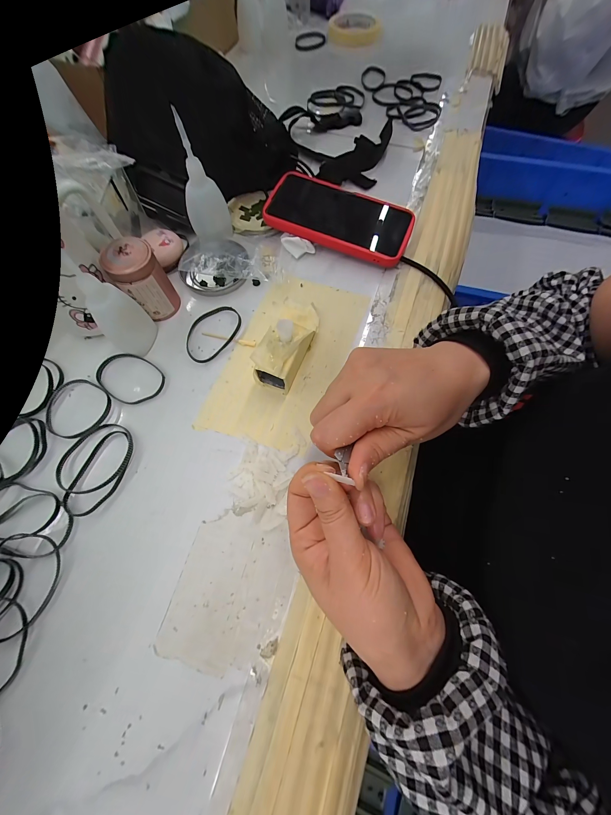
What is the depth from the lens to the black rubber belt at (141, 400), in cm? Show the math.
Opposite edges: (95, 378), (165, 378)
Physical span parallel to the image plane ≈ 6.9 cm
Span in the image = 165 - 95 = 70 px
Focal length ≈ 280 px
Depth = focal length × physical span / span in the image = 280 × 6.9 / 70 = 27.6 cm
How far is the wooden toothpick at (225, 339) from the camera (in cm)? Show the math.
Opposite edges: (201, 334), (256, 344)
Physical span parallel to the image plane ≈ 5.8 cm
Span in the image = √((256 - 201)² + (344 - 334)²) = 56 px
Depth = focal length × physical span / span in the image = 280 × 5.8 / 56 = 29.0 cm
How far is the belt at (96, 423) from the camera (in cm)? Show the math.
Opposite edges: (46, 409), (110, 409)
Physical span parallel to the image plane ≈ 6.0 cm
Span in the image = 110 - 46 = 64 px
Depth = focal length × physical span / span in the image = 280 × 6.0 / 64 = 26.2 cm
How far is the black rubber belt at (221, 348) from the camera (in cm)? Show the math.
Opposite edges: (188, 356), (236, 310)
Physical span parallel to the image plane ≈ 7.0 cm
Span in the image = √((236 - 188)² + (356 - 310)²) = 66 px
Depth = focal length × physical span / span in the image = 280 × 7.0 / 66 = 29.7 cm
